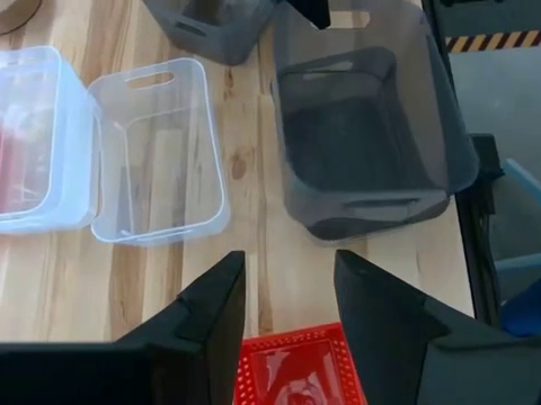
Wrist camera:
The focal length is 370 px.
Please compare pixel x=334, y=128 and pixel x=401, y=388 and say which is nearer to the camera.
Answer:
Pixel x=401, y=388.
I'm checking: the red basket at x=299, y=366 further than 300 millimetres from the camera? Yes or no?
Answer:
Yes.
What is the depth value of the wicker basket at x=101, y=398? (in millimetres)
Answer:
I can't tell, because I don't see any wicker basket.
How far is pixel x=245, y=180 from where the picture was taken? (in millimetres)
Answer:
Around 447 millimetres.
